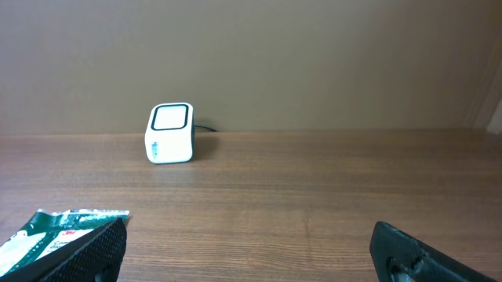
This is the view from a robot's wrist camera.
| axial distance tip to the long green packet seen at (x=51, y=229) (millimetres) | 192 |
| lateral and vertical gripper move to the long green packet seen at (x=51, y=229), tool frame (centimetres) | 27.5 to the left, then 18.7 down |
